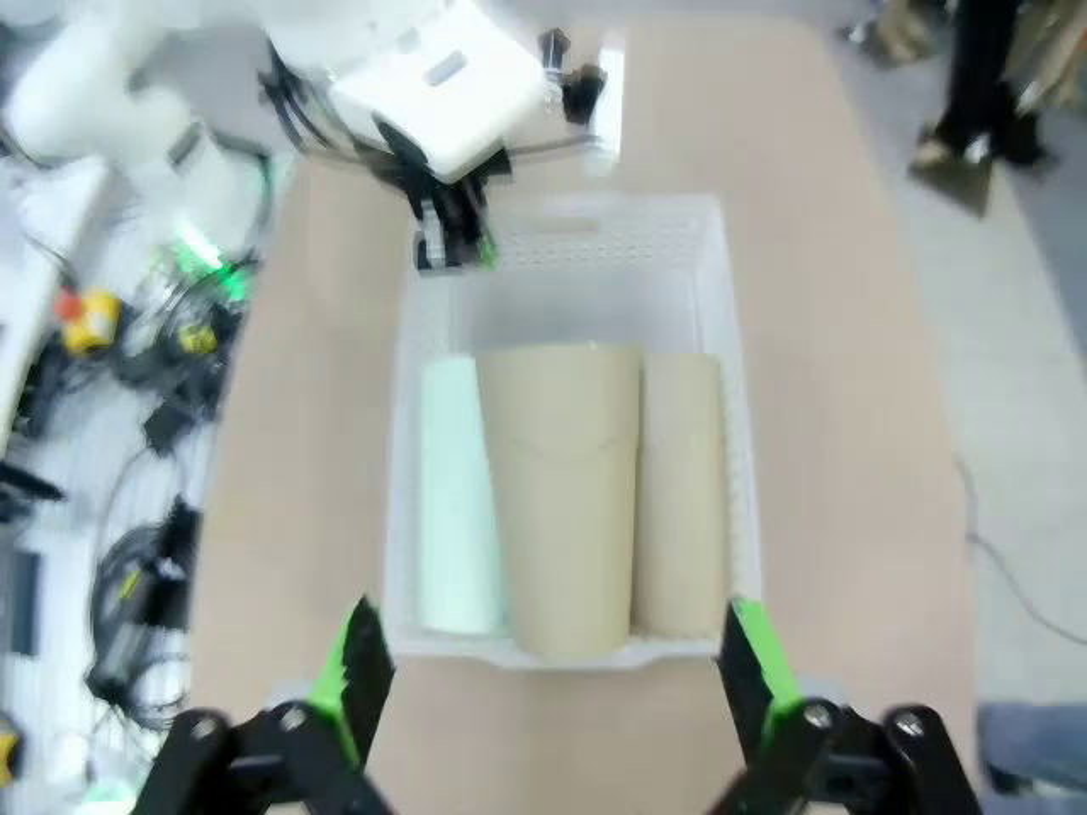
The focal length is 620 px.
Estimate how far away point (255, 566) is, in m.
0.433
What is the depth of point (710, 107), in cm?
53.2
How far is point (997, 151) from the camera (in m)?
1.465
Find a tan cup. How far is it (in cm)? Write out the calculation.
Location: (561, 403)
Edge pixels: (496, 503), (634, 503)
Size in the image = 634 - 496 = 138 px
Physical size ≈ 6.7 cm
Distance from the camera = focal length · physical size / size in the image = 620 · 6.7 / 138 = 30.1 cm
